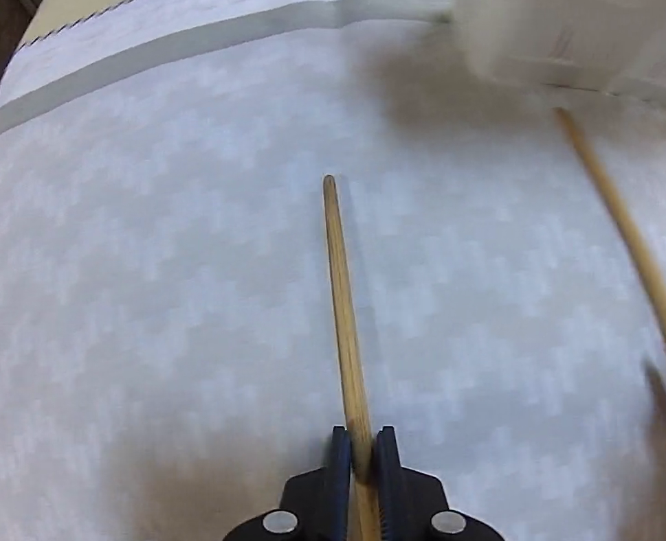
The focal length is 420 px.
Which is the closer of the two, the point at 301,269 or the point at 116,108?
the point at 301,269

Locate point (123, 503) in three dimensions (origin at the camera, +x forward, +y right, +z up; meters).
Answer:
(0.117, -0.075, -0.077)

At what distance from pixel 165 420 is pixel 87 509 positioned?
0.166 feet

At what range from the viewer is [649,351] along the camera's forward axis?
4.75 inches

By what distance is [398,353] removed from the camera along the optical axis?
0.127 m

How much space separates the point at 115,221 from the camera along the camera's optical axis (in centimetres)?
14.5

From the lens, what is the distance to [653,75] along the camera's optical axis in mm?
133

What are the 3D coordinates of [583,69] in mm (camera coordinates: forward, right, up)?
(140, 100, 89)

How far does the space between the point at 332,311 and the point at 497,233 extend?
0.061 meters

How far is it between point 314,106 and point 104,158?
0.287ft

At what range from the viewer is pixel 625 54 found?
0.410 ft

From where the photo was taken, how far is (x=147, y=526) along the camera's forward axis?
114 mm

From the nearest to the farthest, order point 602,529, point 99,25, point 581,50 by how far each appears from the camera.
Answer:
point 602,529, point 581,50, point 99,25

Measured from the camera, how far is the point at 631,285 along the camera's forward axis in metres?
0.128

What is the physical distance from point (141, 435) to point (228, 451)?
1.25 inches

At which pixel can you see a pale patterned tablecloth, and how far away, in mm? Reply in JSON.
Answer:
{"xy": [159, 298], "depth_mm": 135}

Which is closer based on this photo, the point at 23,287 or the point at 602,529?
the point at 602,529

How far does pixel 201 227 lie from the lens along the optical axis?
5.57 inches
